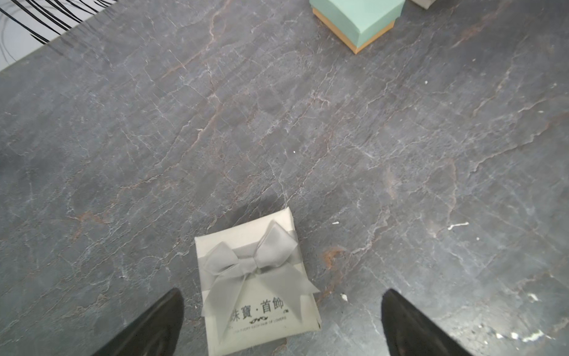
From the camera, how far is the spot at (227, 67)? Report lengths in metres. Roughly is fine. About 0.24 m.
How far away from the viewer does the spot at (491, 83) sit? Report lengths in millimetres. Maybe 184 mm.
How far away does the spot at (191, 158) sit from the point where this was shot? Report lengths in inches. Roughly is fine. I'd say 8 in.
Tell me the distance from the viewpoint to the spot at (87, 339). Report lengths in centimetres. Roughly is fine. Roughly 18 cm from the viewpoint.
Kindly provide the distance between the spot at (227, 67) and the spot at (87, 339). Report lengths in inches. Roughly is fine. 11 in or so.
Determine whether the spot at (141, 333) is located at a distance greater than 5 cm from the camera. Yep.
